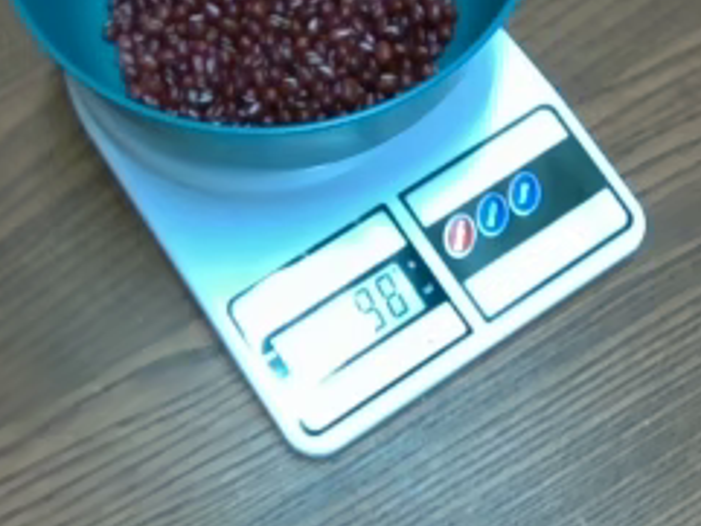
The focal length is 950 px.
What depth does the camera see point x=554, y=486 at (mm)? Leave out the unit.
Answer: 327
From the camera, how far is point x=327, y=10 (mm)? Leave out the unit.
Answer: 329
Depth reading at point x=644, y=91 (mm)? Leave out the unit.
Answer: 379
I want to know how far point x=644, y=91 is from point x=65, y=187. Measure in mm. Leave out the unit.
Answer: 231
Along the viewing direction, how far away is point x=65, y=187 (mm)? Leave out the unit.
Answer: 365
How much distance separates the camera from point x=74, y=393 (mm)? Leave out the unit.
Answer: 337
